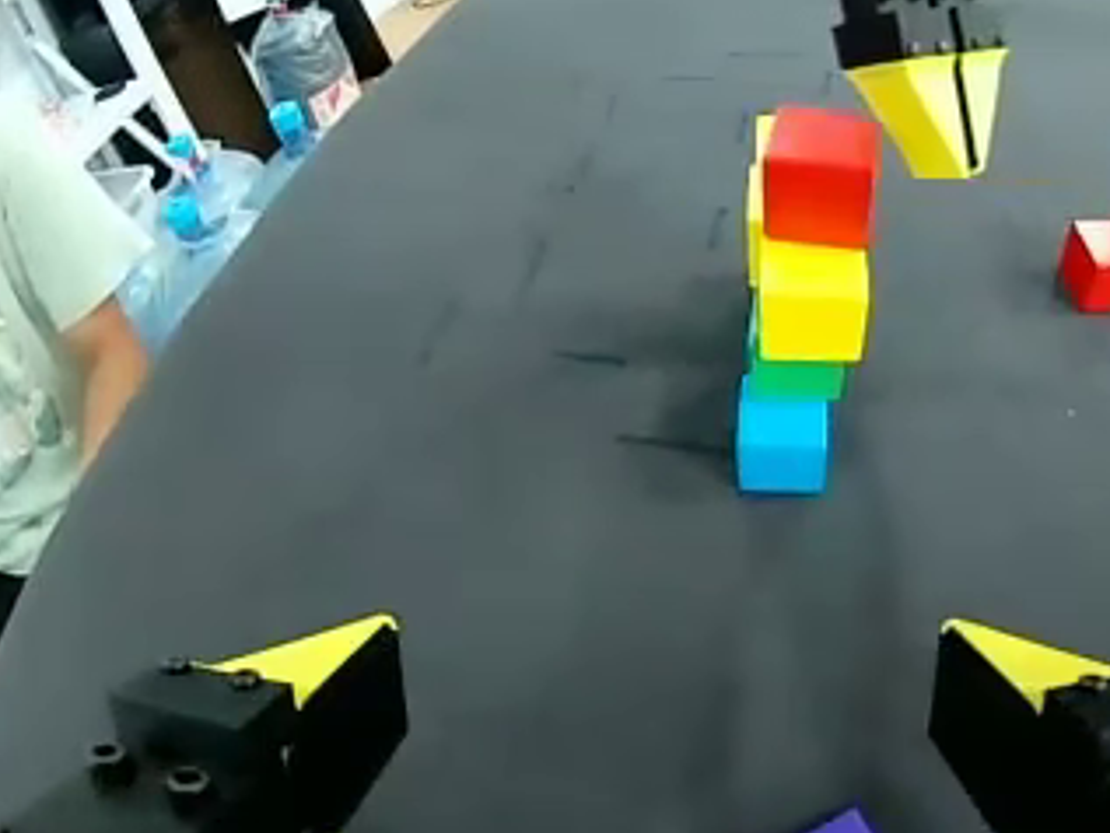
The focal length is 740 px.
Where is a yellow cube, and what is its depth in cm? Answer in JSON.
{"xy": [814, 292], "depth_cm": 20.2}
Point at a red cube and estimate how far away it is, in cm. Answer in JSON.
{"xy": [821, 162], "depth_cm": 19.0}
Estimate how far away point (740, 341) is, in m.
0.308
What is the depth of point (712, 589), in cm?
24.1
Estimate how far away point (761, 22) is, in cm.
49.8
